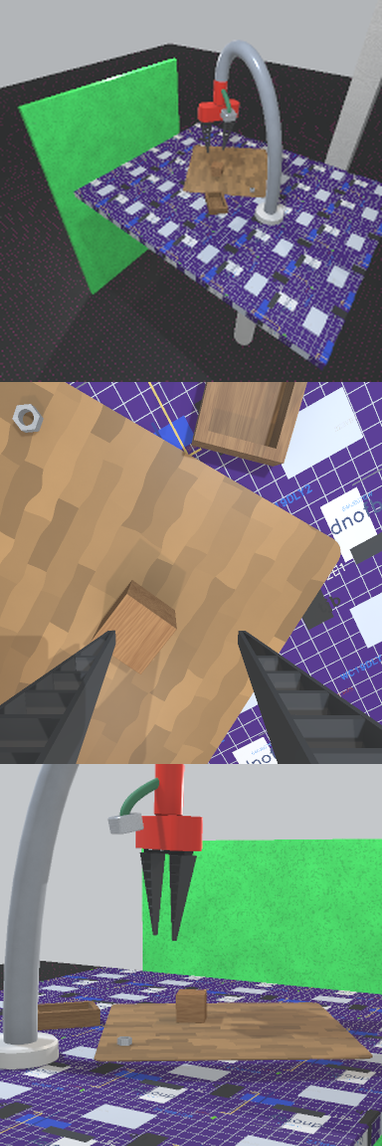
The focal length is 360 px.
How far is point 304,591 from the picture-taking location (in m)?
0.286

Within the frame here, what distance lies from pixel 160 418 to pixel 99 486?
0.212ft

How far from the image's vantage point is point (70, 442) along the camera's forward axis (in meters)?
0.250

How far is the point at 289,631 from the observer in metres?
0.292

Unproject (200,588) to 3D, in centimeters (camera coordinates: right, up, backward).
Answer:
(0.7, -1.2, -27.9)

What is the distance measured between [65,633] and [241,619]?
0.140 m

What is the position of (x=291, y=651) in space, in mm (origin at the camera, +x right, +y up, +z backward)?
(83, -64, -298)

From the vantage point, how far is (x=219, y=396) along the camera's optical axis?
0.250 meters

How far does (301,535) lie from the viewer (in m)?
0.277

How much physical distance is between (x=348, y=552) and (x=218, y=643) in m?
0.125

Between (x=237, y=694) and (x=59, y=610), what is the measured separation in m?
0.161

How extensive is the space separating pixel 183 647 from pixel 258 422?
17.8cm

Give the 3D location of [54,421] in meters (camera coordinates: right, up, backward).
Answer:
(-0.095, 0.106, -0.246)

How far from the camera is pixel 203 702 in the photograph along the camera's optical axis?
0.300 meters

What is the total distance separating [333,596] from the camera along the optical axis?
0.954 ft

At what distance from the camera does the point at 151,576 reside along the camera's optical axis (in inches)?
10.81

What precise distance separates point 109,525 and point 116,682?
0.127m

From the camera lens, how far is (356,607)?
29.4 centimetres
